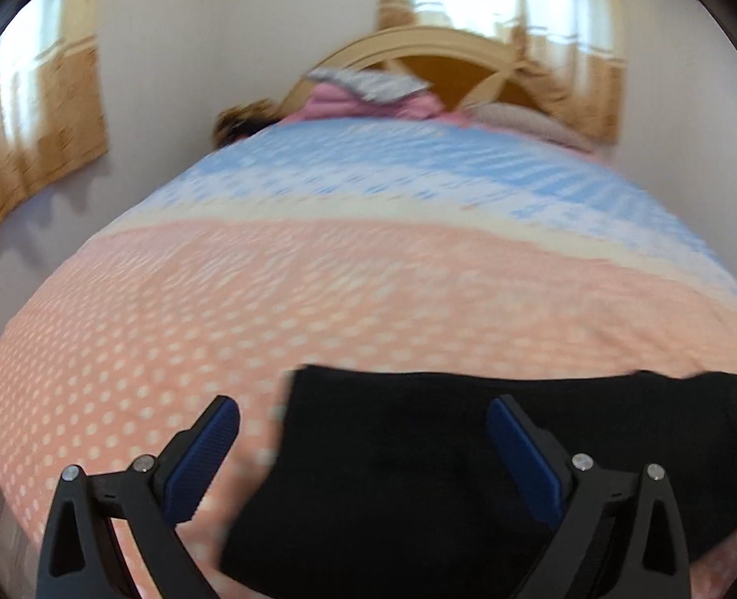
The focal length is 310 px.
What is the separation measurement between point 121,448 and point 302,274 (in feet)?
0.718

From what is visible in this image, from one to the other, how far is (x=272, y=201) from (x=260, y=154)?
353 mm

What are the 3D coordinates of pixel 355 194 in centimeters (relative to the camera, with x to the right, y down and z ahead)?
(-1.8, -15.3, 43.0)

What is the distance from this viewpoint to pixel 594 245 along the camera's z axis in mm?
360

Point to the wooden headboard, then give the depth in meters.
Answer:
(446, 55), 1.226 meters

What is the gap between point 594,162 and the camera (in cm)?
99.0

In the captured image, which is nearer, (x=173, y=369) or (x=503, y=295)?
(x=173, y=369)

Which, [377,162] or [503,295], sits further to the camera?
[377,162]

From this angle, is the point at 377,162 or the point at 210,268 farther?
the point at 377,162

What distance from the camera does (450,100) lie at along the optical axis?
1.366m

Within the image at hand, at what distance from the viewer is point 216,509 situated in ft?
0.394

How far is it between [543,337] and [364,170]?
0.420 meters

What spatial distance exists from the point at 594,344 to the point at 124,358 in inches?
16.17

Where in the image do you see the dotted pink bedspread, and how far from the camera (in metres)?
(222, 295), 0.258 metres

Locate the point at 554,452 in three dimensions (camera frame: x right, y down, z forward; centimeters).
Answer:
(5.3, 4.3, 6.7)

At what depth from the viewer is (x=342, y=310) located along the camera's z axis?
25.0 cm

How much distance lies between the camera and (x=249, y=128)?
4.327ft

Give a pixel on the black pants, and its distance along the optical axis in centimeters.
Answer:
[421,469], 13.6 centimeters

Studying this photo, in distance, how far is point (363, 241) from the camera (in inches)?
13.06

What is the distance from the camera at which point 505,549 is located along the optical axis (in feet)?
0.327
